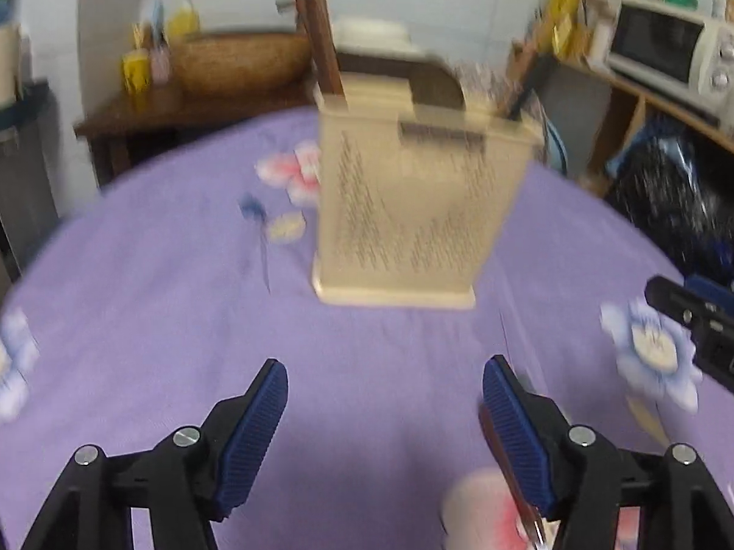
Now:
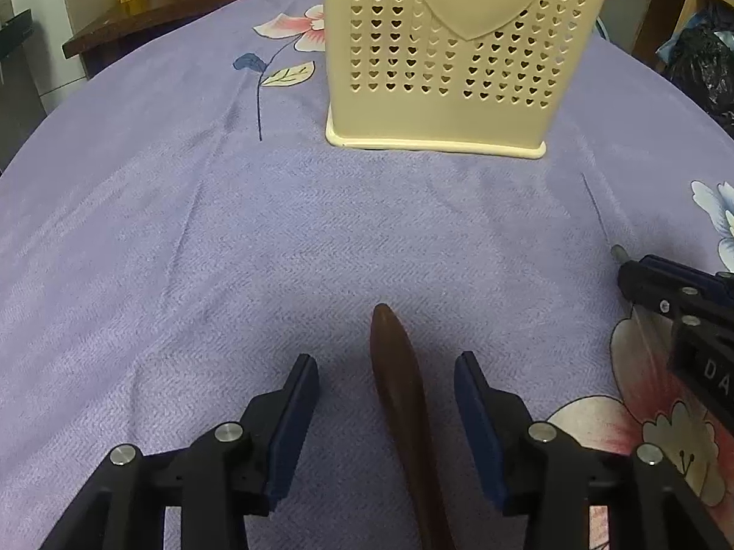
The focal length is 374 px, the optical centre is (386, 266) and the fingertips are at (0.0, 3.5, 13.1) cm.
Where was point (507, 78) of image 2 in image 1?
[441, 253]
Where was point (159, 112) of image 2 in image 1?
[184, 246]
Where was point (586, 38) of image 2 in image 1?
[500, 222]
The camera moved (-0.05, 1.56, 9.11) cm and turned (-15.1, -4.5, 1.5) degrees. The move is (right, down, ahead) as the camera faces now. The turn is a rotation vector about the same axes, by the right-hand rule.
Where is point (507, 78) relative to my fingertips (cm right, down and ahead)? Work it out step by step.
Same point in image 1: (441, 253)
Lens distortion: too large to triangulate
Depth by eye: about 16.5 cm
Right of the camera: about 6.1 cm
Down from the camera: about -9.5 cm
From the fingertips = (right, down, depth) - fingertips = (6.1, -9.5, 16.5) - (0.0, 3.5, 13.1) = (6.1, -13.0, 3.4) cm
Between the fingers? no
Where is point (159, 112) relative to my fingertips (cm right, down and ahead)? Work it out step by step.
Same point in image 1: (184, 246)
Lens distortion: too large to triangulate
Depth by eye: about 21.7 cm
Right of the camera: about -16.4 cm
Down from the camera: about -11.2 cm
From the fingertips = (right, down, depth) - fingertips = (-16.4, -11.2, 21.7) - (0.0, 3.5, 13.1) = (-16.4, -14.7, 8.6) cm
Between the fingers? no
